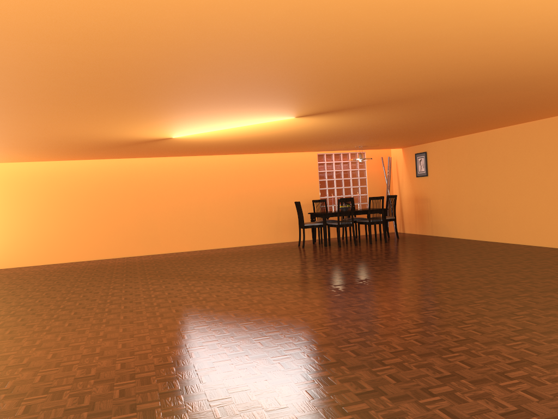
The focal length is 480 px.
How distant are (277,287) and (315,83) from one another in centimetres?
220

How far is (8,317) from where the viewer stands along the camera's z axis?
14.0 ft

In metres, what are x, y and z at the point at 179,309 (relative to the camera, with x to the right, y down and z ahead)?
(-0.86, 0.86, 4.16)

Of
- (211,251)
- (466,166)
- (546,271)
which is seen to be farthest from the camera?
(211,251)

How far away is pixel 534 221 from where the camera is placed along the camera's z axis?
6.69m

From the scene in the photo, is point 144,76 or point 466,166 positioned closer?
point 144,76

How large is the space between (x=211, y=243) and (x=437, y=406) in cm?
731

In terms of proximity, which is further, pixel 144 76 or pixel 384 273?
pixel 384 273

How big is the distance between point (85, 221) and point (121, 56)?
21.1ft

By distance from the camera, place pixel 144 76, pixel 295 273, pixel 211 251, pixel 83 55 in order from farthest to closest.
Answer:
pixel 211 251 → pixel 295 273 → pixel 144 76 → pixel 83 55

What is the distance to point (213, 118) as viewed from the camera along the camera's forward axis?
472cm

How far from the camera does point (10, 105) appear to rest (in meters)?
3.60

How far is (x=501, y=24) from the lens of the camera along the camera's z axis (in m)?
2.47

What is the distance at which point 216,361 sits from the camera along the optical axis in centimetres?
275

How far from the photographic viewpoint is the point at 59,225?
27.2 ft

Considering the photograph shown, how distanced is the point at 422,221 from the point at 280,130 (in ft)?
14.7

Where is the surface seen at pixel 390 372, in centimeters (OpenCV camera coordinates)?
(56, 81, 242)

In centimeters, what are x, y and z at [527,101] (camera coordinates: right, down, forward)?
(253, -110, 493)

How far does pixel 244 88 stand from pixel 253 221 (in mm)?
5899

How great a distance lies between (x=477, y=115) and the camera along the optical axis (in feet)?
18.8

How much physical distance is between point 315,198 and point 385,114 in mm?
4568

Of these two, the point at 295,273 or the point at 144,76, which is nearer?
the point at 144,76

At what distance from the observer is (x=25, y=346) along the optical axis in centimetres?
331
